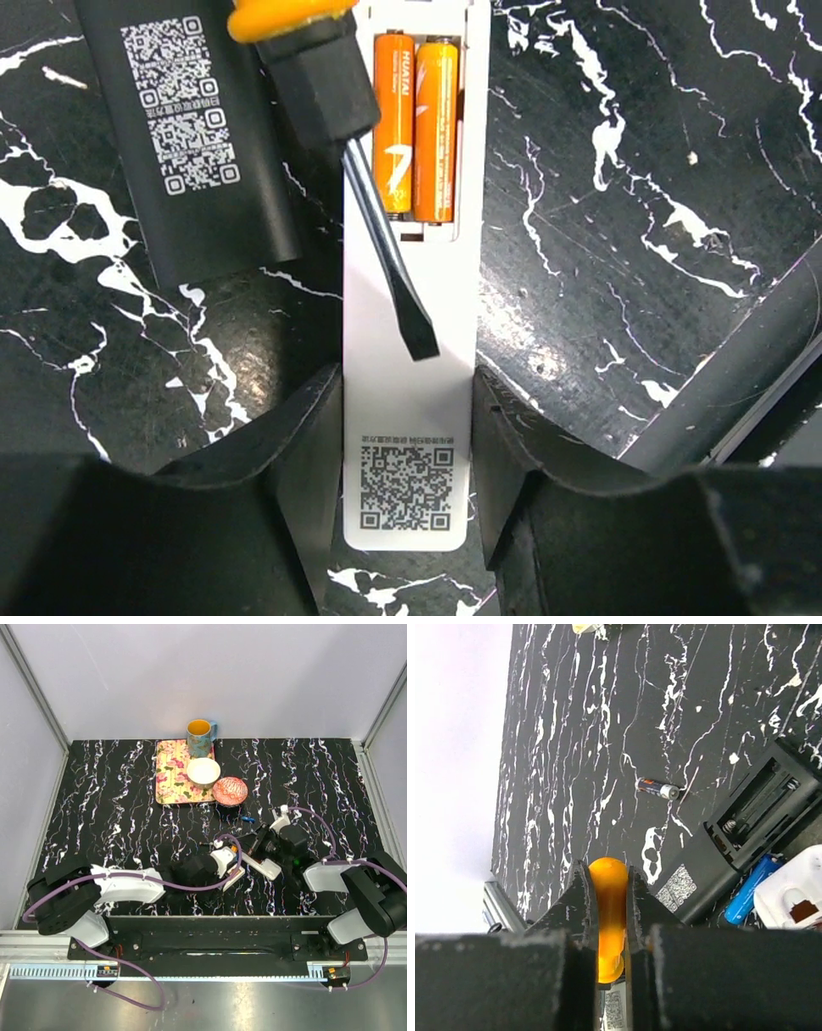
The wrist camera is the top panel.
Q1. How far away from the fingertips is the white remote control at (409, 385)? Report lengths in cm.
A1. 1.7 cm

